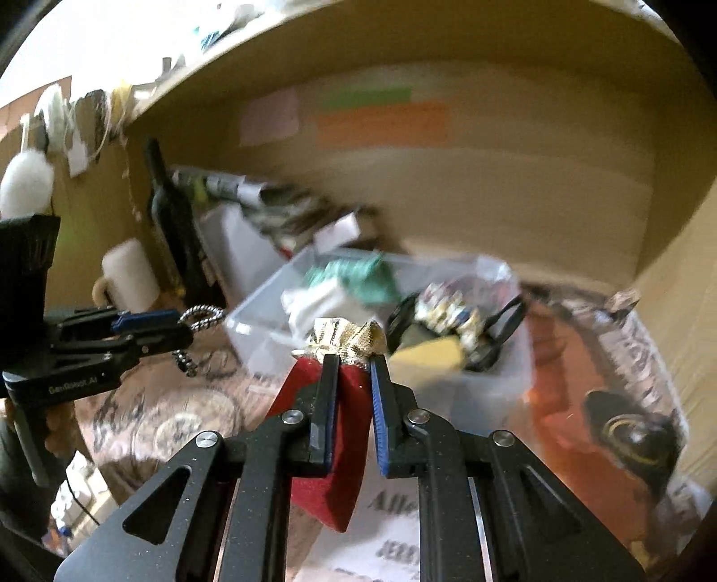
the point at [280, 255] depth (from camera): 39.5 centimetres.
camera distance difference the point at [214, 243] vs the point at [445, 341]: 14.9 centimetres.
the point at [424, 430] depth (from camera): 7.1 centimetres.
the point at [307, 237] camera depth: 40.3 centimetres.
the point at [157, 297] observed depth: 37.8 centimetres.
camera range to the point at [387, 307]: 28.1 centimetres.
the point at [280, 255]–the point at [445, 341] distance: 27.2 centimetres.
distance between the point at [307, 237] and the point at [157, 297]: 27.5 centimetres.
